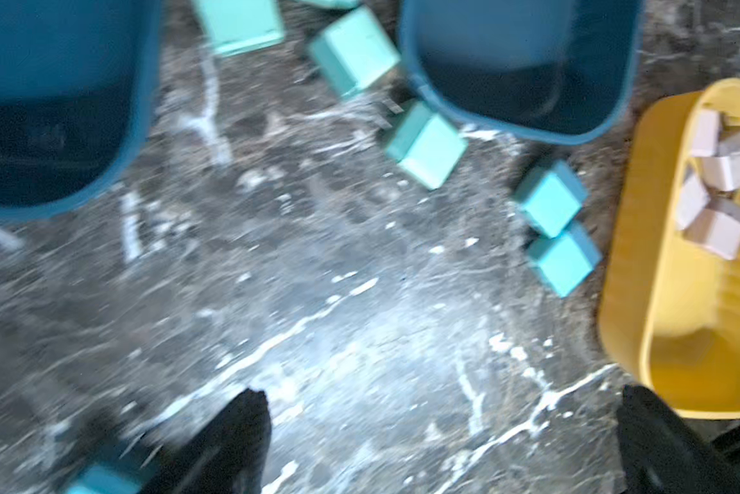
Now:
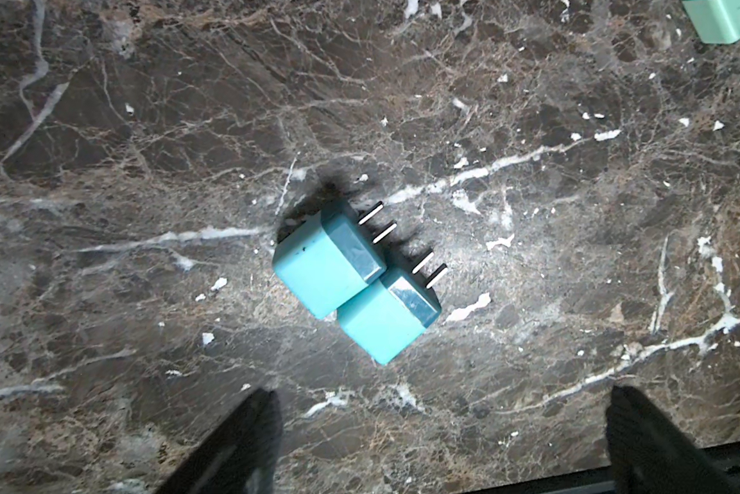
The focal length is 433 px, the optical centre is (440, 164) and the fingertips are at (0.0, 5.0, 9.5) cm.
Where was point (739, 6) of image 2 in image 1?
[430, 159]
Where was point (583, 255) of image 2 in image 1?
[378, 394]
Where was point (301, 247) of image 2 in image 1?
out of view
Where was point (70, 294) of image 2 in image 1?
out of view
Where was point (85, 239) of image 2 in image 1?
out of view
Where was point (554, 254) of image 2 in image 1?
[348, 403]
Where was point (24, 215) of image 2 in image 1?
out of view
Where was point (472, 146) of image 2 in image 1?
[231, 342]
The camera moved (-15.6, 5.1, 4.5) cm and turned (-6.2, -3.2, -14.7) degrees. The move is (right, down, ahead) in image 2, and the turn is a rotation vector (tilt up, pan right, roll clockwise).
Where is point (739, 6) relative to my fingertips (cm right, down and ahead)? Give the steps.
Match in image 1: (430, 159)
Lens distortion: small
Without the rotation = (430, 159) rotated by (6.2, 3.2, 14.7) degrees = (462, 113)
Disparity in x = 462 - 739 = -277 px
Pixels from centre = 462 - 440 = 22 px
Depth = (focal length × move right - pixels from centre × move ahead) / disparity = (433 × (-15.6) - 22 × 4.5) / (-277) = (-6754.8 - 99) / (-277) = -6853.8 / (-277) = 24.7 cm
Right of the camera ≈ 17.2 cm
Down from the camera ≈ -8.5 cm
From the fingertips = (right, down, depth) - fingertips = (17.2, -8.5, 24.7) - (0.0, 5.0, 9.5) = (17.2, -13.5, 15.2) cm
Between the fingers? no
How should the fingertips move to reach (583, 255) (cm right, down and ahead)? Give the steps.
Match in image 1: (378, 394)
Lens distortion: small
Without the rotation = (378, 394) rotated by (6.2, 3.2, 14.7) degrees = (357, 317)
Disparity in x = 357 - 583 = -226 px
Pixels from centre = 357 - 440 = -83 px
Depth = (focal length × move right - pixels from centre × move ahead) / disparity = (433 × (-15.6) - (-83) × 4.5) / (-226) = (-6754.8 - (-373.5)) / (-226) = -6381.3 / (-226) = 28.2 cm
Right of the camera ≈ 9.4 cm
Down from the camera ≈ 5.6 cm
From the fingertips = (right, down, depth) - fingertips = (9.4, 5.6, 28.2) - (0.0, 5.0, 9.5) = (9.4, 0.6, 18.7) cm
Between the fingers? no
